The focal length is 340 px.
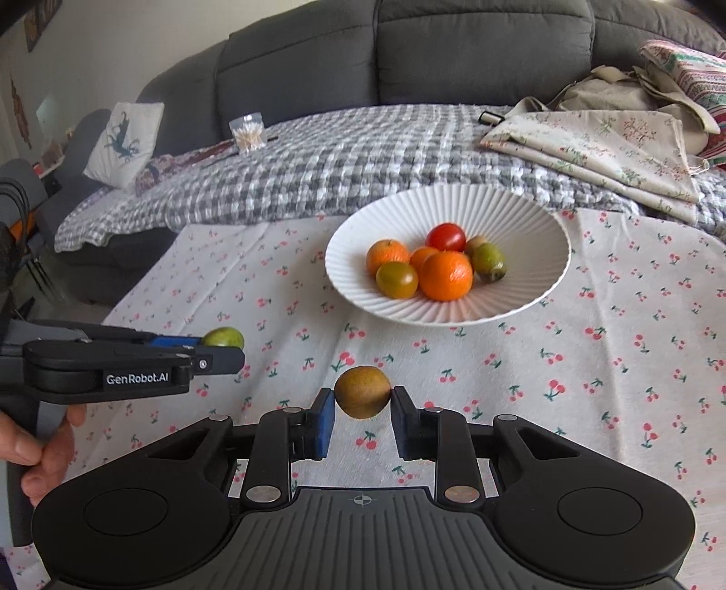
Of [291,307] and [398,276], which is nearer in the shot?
[398,276]

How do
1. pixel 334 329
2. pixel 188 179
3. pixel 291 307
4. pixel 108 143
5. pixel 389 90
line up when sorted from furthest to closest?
1. pixel 108 143
2. pixel 389 90
3. pixel 188 179
4. pixel 291 307
5. pixel 334 329

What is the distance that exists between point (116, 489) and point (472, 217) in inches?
14.01

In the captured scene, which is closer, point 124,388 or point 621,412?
point 124,388

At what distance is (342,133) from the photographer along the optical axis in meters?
0.55

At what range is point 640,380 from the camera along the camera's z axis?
7.01 inches

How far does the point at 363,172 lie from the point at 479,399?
0.33 m

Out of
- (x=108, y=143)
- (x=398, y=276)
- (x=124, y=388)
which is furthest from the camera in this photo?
(x=108, y=143)

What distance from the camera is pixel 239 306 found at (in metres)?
0.34

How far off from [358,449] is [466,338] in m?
0.12

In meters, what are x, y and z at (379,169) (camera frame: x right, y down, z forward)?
(0.019, -0.187, 0.412)

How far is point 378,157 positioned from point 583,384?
1.218ft

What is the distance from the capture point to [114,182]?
1.03 meters

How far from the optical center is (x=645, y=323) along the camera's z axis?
0.682ft

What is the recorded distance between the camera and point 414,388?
0.23m

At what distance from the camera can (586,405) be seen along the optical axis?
18.2 centimetres

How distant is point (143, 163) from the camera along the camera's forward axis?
101.3 centimetres

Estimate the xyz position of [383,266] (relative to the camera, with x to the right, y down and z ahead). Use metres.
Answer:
(0.014, -0.037, 0.260)

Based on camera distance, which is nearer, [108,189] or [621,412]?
[621,412]

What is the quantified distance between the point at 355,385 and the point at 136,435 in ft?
0.78

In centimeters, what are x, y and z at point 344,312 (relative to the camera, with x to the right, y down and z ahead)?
(-1.8, -0.2, 29.3)

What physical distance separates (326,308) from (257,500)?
0.819 ft

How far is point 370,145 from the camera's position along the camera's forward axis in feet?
1.48
